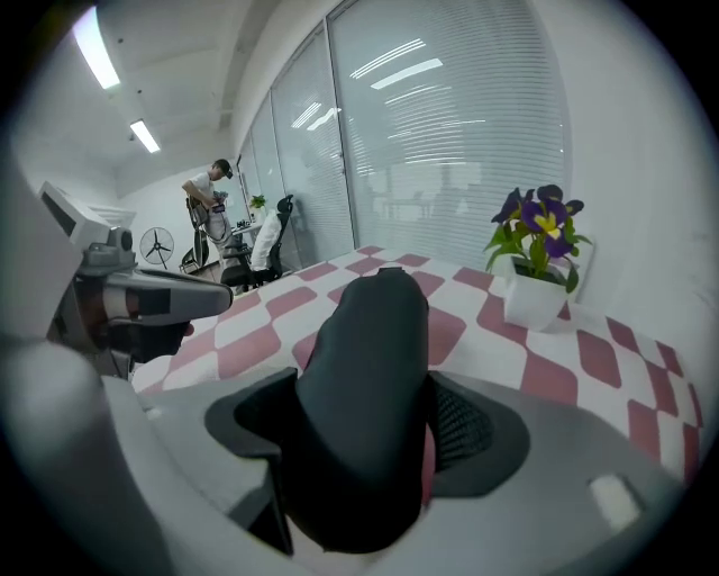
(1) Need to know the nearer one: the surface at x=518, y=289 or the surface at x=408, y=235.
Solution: The surface at x=518, y=289.
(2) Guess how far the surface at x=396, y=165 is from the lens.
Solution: About 28.8 in.
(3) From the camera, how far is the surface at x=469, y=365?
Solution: About 5.4 in.
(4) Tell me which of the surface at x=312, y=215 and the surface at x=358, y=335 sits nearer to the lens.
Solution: The surface at x=358, y=335.
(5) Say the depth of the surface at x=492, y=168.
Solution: About 17.8 in.
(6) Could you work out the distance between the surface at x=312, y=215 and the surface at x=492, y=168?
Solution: About 54.9 in.
